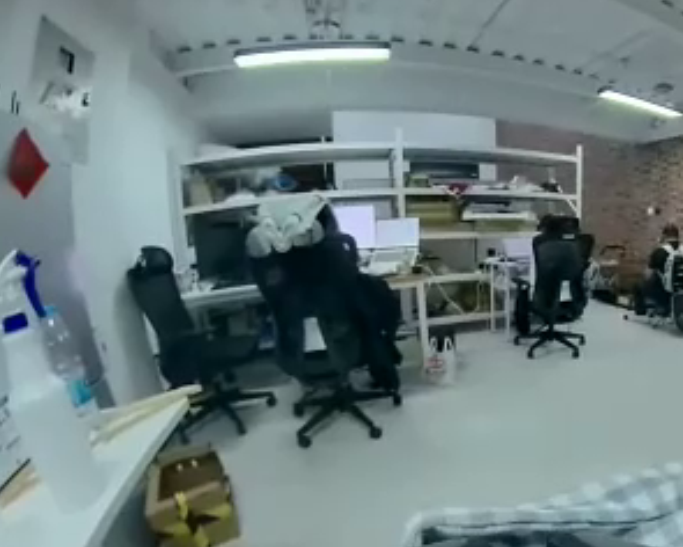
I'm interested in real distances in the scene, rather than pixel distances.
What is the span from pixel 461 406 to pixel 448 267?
1984mm

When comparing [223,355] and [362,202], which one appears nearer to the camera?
[223,355]

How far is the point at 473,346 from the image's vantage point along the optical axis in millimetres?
2833

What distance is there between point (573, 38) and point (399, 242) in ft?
8.02

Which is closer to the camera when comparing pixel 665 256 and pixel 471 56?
pixel 665 256

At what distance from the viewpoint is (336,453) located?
1.64 m

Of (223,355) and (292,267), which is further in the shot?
(223,355)

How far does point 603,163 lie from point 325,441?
18.507 feet

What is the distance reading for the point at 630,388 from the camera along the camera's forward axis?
1568 millimetres

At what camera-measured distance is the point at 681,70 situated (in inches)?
86.73

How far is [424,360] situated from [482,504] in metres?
1.22

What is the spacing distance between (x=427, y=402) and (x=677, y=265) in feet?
8.92

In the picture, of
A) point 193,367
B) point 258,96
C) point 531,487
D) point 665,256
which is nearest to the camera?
point 531,487

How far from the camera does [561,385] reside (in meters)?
1.82

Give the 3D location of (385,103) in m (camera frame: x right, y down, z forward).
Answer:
(0.346, -1.758, 3.648)

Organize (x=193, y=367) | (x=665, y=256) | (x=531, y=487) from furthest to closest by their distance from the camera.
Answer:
(x=665, y=256) → (x=193, y=367) → (x=531, y=487)

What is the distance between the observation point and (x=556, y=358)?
89.26 inches

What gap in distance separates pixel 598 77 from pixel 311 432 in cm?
439.2

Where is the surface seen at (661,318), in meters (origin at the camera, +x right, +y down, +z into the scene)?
(3.428, 0.343, 2.718)

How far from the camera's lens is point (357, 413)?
1.79 meters

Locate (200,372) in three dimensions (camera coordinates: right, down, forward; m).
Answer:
(-0.824, 0.516, 2.064)

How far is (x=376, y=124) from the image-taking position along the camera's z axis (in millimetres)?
5622

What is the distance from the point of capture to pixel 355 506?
4.060ft
